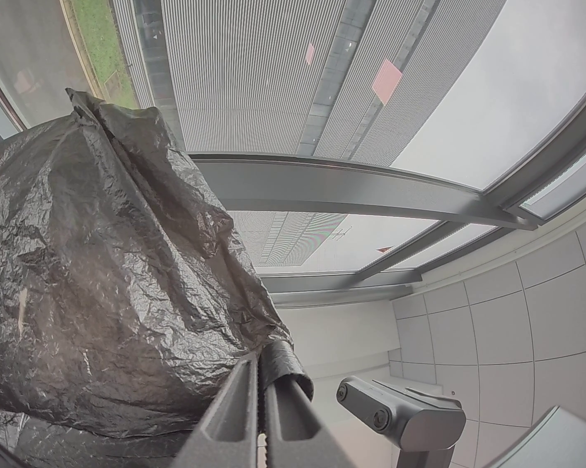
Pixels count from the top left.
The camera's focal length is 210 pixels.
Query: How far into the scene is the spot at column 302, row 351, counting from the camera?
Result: That's 2.446 meters.
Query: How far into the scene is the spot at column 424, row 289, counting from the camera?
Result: That's 2.468 meters.
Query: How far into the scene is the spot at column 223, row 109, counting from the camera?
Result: That's 0.492 meters.
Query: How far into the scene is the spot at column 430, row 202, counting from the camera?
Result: That's 0.794 meters.
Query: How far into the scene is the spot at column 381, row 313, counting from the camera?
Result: That's 2.879 meters.
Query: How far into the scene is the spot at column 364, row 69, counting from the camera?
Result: That's 0.453 meters.
